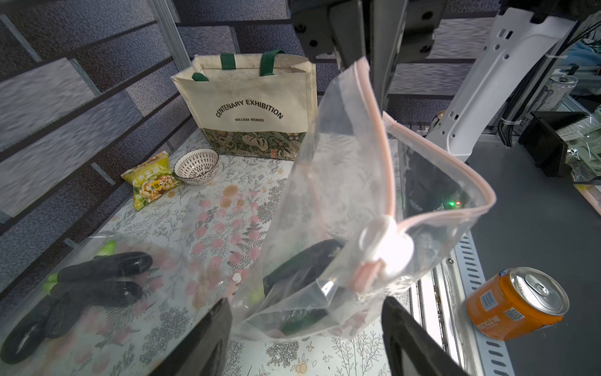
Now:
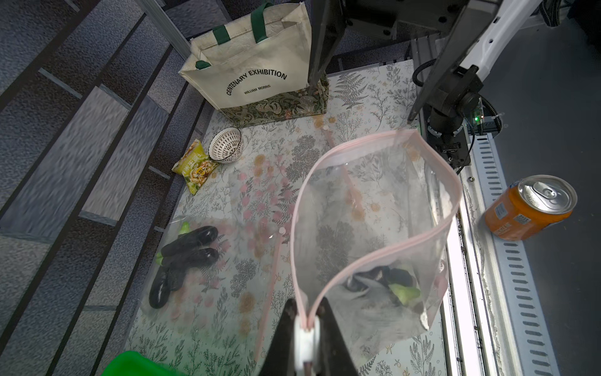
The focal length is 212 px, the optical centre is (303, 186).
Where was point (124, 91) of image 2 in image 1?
[99, 76]
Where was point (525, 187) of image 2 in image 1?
[517, 277]
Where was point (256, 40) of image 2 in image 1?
[262, 75]
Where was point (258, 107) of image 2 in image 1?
[244, 138]
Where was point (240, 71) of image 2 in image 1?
[237, 97]
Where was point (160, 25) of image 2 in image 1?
[167, 36]
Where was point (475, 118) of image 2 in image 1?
[451, 203]
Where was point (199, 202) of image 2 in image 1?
[141, 221]
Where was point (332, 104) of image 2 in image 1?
[319, 156]
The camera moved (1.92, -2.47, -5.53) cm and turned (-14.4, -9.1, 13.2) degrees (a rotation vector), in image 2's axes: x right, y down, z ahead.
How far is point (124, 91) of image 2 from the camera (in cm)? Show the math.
Match in image 1: (99, 76)
Lens distortion: small, but non-square pixels can throw off triangulation
Estimated depth: about 58.5 cm
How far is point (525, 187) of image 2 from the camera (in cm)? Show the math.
Match in image 1: (517, 277)
Lens distortion: small
With the camera's turn undone = (517, 277) rotated by (14.4, 9.1, -13.2) degrees = (596, 170)
Shift in x = 596 - 525 = 71 px
Pixels from centre = 596 - 303 = 293 px
Depth = (focal length * move right - pixels from centre * move ahead) / shift = (212 * 1.92 - 293 * (-5.53)) / 71 = (407.04 - (-1620.29)) / 71 = 2027.33 / 71 = 28.6 cm
